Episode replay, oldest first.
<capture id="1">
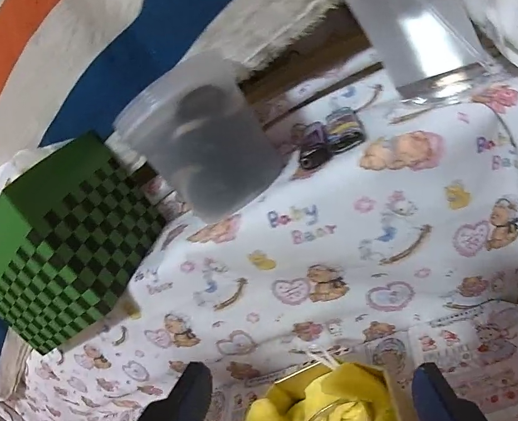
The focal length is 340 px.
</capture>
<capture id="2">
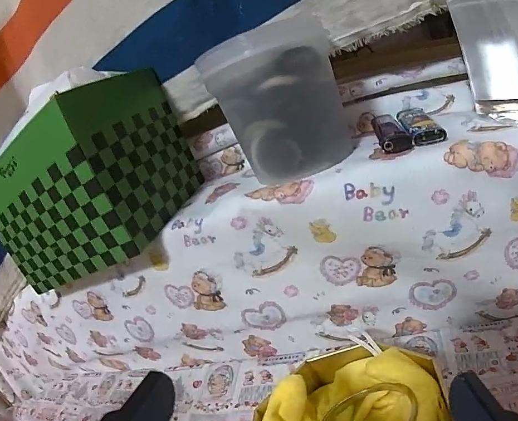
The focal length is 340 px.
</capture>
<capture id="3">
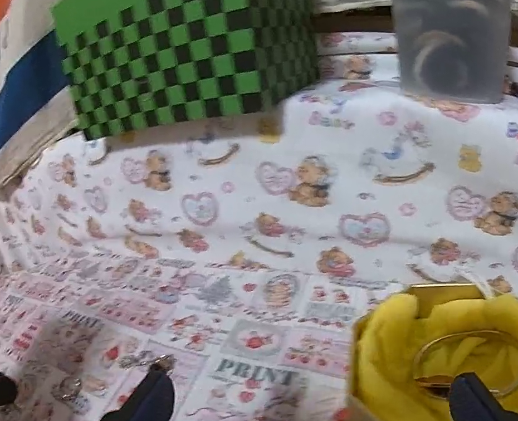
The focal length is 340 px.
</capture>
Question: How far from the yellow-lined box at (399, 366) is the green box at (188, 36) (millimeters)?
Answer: 232mm

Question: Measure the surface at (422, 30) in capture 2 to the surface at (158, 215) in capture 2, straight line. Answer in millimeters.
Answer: 303mm

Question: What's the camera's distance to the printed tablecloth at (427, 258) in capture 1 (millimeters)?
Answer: 197mm

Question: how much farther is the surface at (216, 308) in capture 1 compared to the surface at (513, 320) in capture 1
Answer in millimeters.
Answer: 75mm

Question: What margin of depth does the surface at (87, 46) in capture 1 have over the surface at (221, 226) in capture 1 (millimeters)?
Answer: 35mm

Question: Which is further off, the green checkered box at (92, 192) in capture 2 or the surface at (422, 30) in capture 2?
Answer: the surface at (422, 30) in capture 2

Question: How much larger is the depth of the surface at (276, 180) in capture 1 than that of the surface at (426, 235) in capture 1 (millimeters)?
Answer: 49mm

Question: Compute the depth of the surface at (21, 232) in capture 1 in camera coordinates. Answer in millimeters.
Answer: 219mm

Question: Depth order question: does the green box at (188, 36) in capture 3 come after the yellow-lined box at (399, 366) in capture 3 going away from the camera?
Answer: yes

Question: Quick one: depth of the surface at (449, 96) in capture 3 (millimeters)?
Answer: 187mm

